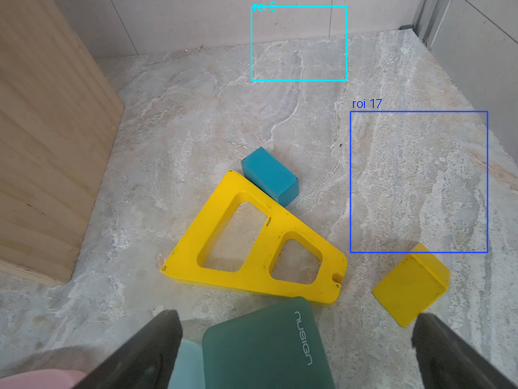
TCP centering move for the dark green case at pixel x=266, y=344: left by 1.9 cm, down by 6.2 cm
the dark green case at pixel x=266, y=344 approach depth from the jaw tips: 3.0 cm
